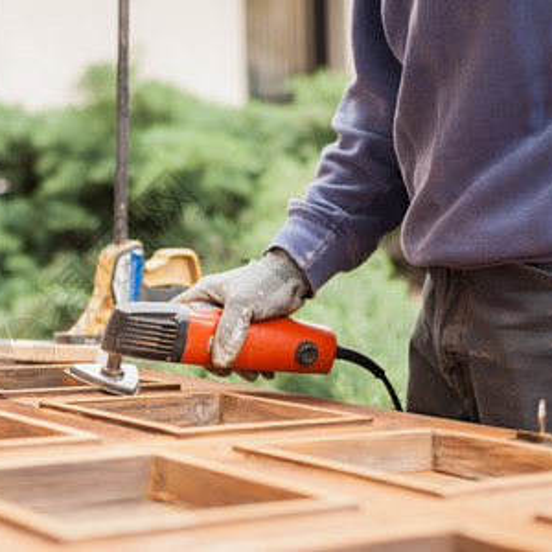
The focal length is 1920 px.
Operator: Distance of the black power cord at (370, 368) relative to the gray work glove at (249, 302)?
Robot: about 0.19 metres
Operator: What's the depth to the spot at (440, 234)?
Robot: about 1.83 metres
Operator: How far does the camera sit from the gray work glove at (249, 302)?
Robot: about 1.96 metres
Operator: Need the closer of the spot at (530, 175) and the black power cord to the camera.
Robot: the spot at (530, 175)
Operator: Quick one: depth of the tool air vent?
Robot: about 1.91 metres
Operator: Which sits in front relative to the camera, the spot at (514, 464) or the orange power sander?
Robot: the spot at (514, 464)
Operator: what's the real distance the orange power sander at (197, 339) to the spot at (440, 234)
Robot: about 0.27 metres
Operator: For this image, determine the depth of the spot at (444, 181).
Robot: about 1.83 metres
